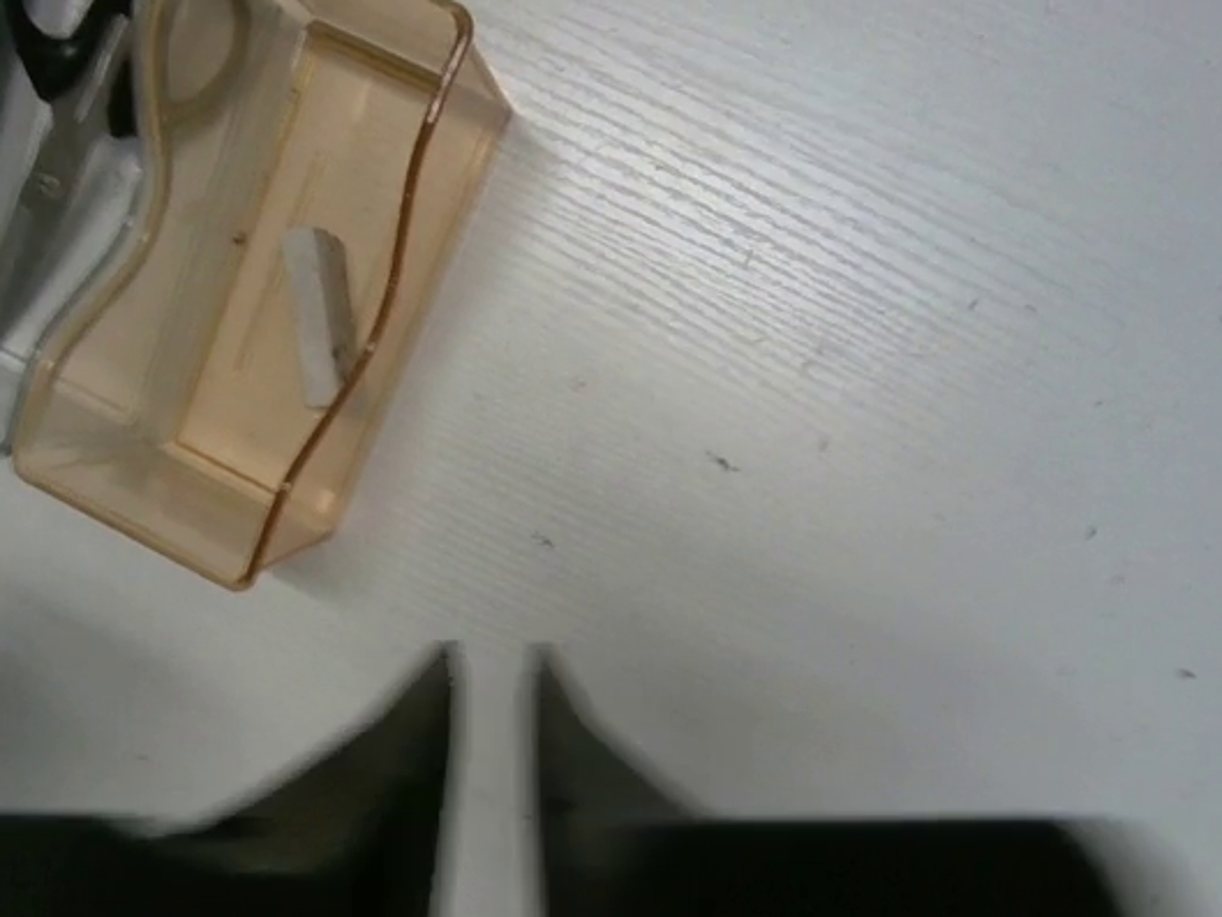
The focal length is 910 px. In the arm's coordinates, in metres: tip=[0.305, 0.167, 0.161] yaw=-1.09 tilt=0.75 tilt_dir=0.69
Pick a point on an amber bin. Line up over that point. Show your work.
Amber bin: at (359, 121)
Where the gripper would land: (601, 543)
Error right in the picture ≈ -0.079 m
Error up in the picture ≈ 0.132 m
Picture right, in the arm's axes = (cos(yaw), sin(yaw)) = (cos(-1.09), sin(-1.09)) = (0.462, -0.887)
Picture up, in the arm's axes = (-sin(yaw), cos(yaw)) = (0.887, 0.462)
Move = error right * picture right + error up * picture up = -0.079 * (0.462, -0.887) + 0.132 * (0.887, 0.462) = (0.081, 0.131) m
New position = tip + move = (0.305, 0.167) + (0.081, 0.131) = (0.386, 0.298) m
Distance to move = sqrt(0.081^2 + 0.131^2) = 0.154 m
Lined up already (within 0.02 m)? 0.154 >= 0.02, so no
